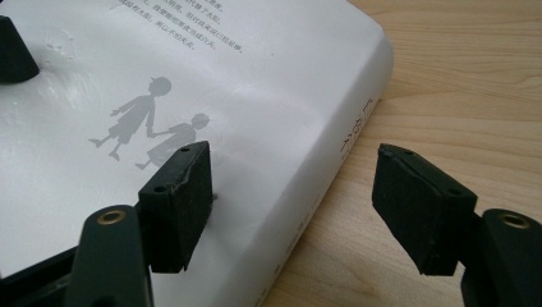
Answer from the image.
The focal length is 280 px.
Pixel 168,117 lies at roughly 0.112 m from the camera.
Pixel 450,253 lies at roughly 0.068 m from the camera.
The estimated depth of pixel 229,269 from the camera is 0.089 m.
